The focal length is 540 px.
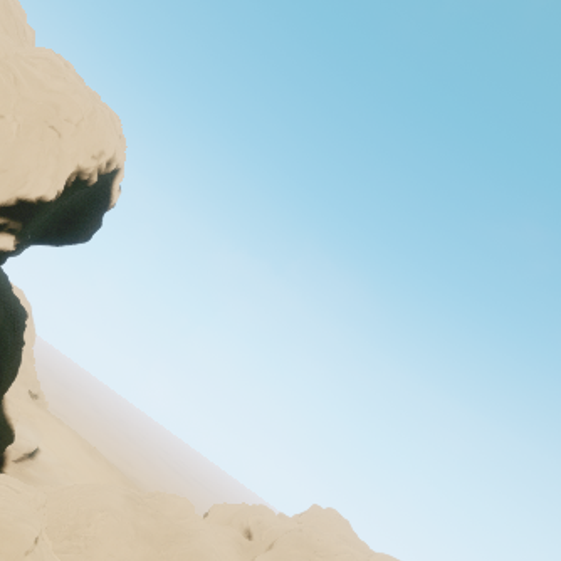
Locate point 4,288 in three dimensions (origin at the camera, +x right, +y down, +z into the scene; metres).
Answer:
(-34.82, 1.07, 64.00)

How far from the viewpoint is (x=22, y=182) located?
105ft

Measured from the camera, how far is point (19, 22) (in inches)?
2146

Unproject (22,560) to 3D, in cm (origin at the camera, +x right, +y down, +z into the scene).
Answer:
(-2323, 2504, 4335)

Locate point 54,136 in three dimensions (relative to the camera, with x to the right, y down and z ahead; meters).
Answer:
(-14.69, -9.04, 34.25)

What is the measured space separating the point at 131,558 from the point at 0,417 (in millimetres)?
27932

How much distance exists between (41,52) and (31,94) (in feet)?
24.7

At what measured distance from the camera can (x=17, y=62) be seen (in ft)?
120

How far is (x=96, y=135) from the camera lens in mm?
37703

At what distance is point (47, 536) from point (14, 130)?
61993 mm

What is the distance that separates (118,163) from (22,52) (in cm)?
1054

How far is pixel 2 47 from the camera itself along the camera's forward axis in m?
35.8

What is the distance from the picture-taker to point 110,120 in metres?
42.2

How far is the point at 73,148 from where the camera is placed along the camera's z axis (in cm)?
3573

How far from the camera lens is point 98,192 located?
143ft

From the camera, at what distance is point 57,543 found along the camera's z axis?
69500 millimetres
